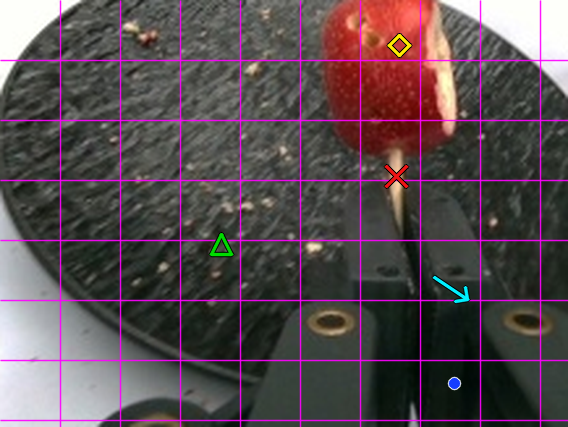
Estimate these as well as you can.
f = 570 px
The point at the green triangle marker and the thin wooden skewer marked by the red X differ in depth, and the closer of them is the thin wooden skewer marked by the red X.
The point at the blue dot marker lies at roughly 8 cm from the camera.
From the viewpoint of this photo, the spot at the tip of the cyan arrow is 7 cm away.
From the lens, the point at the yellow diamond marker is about 9 cm away.
